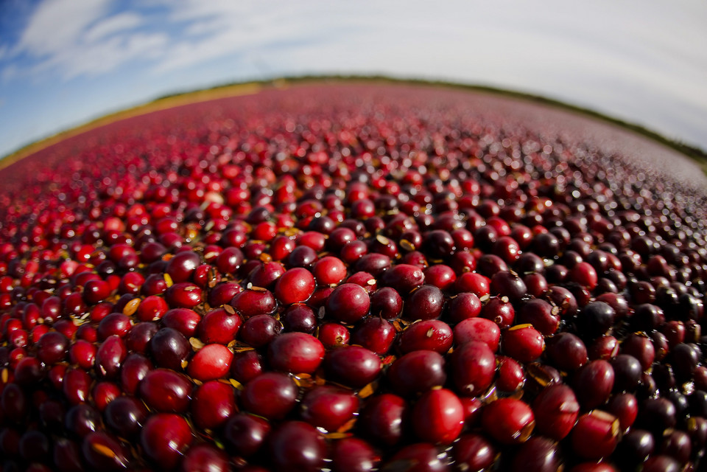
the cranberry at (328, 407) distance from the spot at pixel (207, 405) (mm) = 42
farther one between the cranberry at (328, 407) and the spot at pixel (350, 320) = spot at pixel (350, 320)
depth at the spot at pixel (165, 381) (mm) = 144
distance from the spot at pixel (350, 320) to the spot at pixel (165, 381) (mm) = 70
